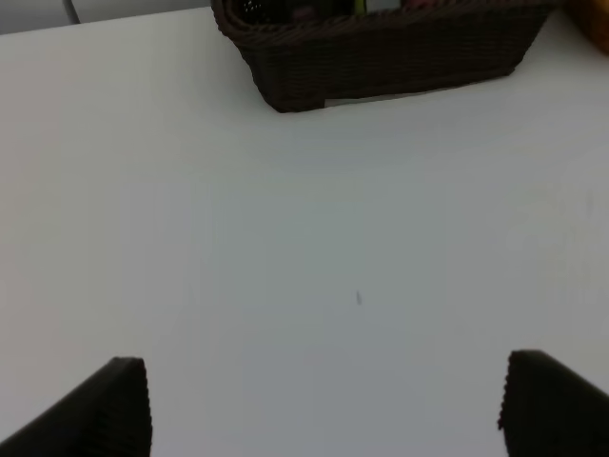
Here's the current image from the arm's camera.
The end effector reaches the dark basket at (x=449, y=43) with its fingertips after moving 11.3 centimetres to the right, 3.1 centimetres up and 39.3 centimetres forward.
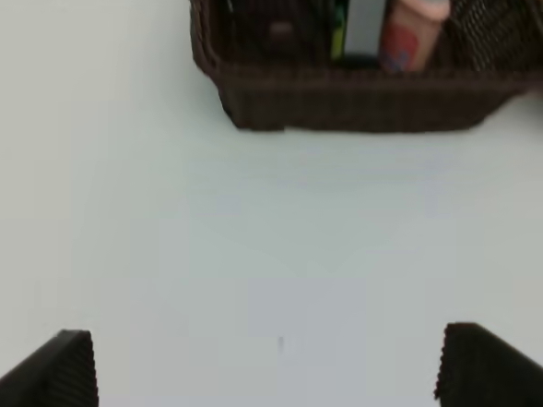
The end effector reaches the small pink white-capped bottle with its fingertips after moving 13.5 centimetres to the right, 4.3 centimetres up and 38.1 centimetres forward.
